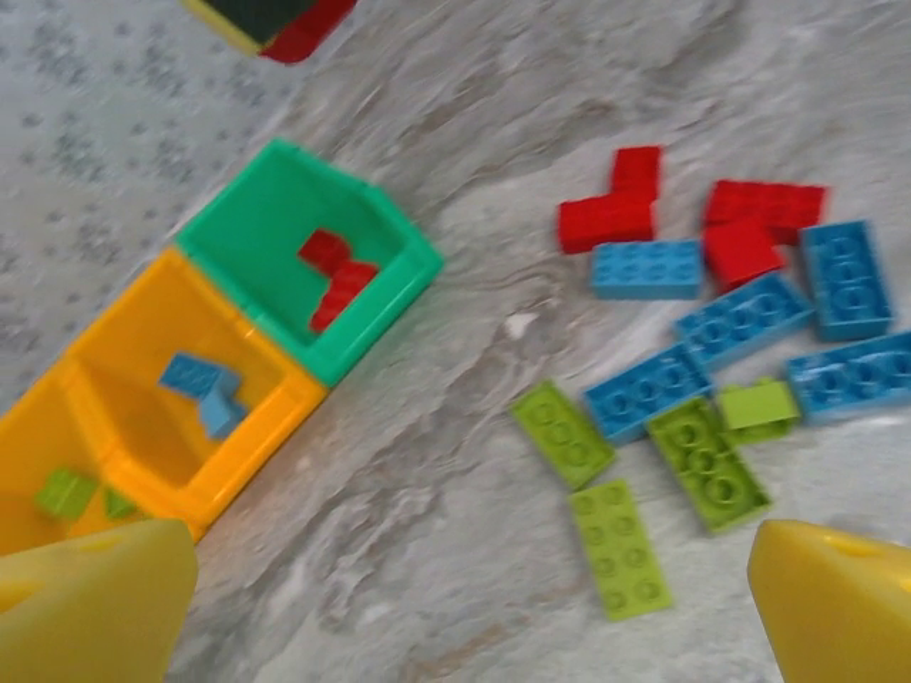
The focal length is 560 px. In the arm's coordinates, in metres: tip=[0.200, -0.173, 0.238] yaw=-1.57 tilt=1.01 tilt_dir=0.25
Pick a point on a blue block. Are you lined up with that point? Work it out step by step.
Blue block: pixel (745, 320)
Where the gripper would land, going straight down: (632, 619)
Gap right in the image ≈ 0.081 m
Gap up in the image ≈ 0.148 m
Image right, in the arm's axes = (cos(yaw), sin(yaw)) = (cos(-1.57), sin(-1.57)) = (0.001, -1.000)
Image up, in the arm's axes = (-sin(yaw), cos(yaw)) = (1.000, 0.001)
Move = gap right × image right + gap up × image up = 0.081 × (0.001, -1.000) + 0.148 × (1.000, 0.001) = (0.148, -0.081) m
Target = tip + move = (0.200, -0.173) + (0.148, -0.081) = (0.348, -0.254) m
Distance to move = √(0.148² + (-0.081)²) = 0.169 m
Lined up (within 0.02 m)? 0.169 ≥ 0.02, so no
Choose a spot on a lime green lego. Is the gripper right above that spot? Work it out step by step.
Lime green lego: pixel (618, 548)
Where the gripper would land, going straight down: (632, 619)
Gap right in the image ≈ -0.003 m
Gap up in the image ≈ 0.033 m
Image right, in the arm's axes = (cos(yaw), sin(yaw)) = (cos(-1.57), sin(-1.57)) = (0.001, -1.000)
Image up, in the arm's axes = (-sin(yaw), cos(yaw)) = (1.000, 0.001)
Move = gap right × image right + gap up × image up = -0.003 × (0.001, -1.000) + 0.033 × (1.000, 0.001) = (0.033, 0.003) m
Target = tip + move = (0.200, -0.173) + (0.033, 0.003) = (0.233, -0.170) m
Distance to move = √(0.033² + 0.003²) = 0.033 m
Lined up (within 0.02 m)? 0.033 ≥ 0.02, so no
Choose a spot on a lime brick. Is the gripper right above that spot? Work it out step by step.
Lime brick: pixel (726, 494)
Where the gripper would land, going straight down: (632, 619)
Gap right in the image ≈ 0.052 m
Gap up in the image ≈ 0.055 m
Image right, in the arm's axes = (cos(yaw), sin(yaw)) = (cos(-1.57), sin(-1.57)) = (0.001, -1.000)
Image up, in the arm's axes = (-sin(yaw), cos(yaw)) = (1.000, 0.001)
Move = gap right × image right + gap up × image up = 0.052 × (0.001, -1.000) + 0.055 × (1.000, 0.001) = (0.055, -0.052) m
Target = tip + move = (0.200, -0.173) + (0.055, -0.052) = (0.255, -0.225) m
Distance to move = √(0.055² + (-0.052)²) = 0.076 m
Lined up (within 0.02 m)? 0.076 ≥ 0.02, so no
